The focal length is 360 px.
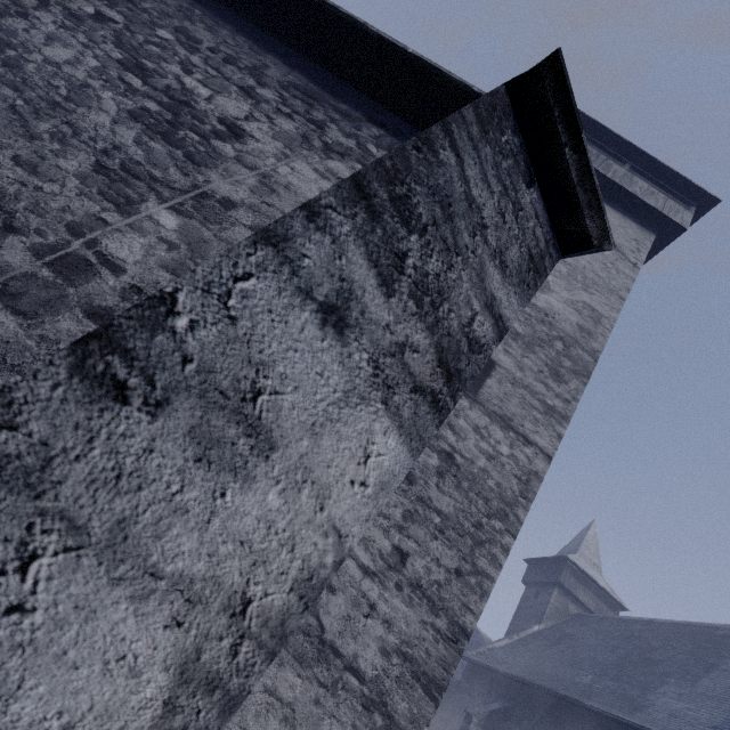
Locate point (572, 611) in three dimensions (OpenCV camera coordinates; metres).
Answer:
(12.27, 14.64, 21.64)

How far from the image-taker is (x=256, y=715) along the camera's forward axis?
3.03 metres

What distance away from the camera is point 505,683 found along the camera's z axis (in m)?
16.3

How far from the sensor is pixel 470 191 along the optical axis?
1.05 meters

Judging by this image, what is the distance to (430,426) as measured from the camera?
3.02 feet

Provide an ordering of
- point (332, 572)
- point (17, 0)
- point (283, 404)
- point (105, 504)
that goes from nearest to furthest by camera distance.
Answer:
point (105, 504), point (283, 404), point (332, 572), point (17, 0)

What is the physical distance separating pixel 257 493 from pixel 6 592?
0.31m

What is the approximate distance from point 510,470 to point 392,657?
8.06 ft

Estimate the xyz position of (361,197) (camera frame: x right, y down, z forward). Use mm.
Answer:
(-9, -362, 790)

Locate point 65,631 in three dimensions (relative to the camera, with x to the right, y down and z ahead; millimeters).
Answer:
(-377, 335, 459)

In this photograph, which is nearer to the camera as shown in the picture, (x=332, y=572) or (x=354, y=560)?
(x=332, y=572)

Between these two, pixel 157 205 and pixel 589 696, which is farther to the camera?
pixel 589 696

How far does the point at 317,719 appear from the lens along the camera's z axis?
311cm

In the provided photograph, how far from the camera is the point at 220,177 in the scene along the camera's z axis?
8.66 feet

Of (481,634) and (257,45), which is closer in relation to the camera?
(257,45)

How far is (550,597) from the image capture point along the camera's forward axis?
21.9 m

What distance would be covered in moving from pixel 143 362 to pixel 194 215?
2.27 meters

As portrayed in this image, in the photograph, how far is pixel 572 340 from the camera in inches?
240

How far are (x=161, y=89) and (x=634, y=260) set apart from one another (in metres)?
8.79

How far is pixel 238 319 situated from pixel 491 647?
25769 millimetres

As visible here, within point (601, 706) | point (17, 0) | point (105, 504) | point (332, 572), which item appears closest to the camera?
point (105, 504)

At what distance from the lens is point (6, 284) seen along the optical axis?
1865 mm

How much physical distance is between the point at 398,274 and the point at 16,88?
3.60m
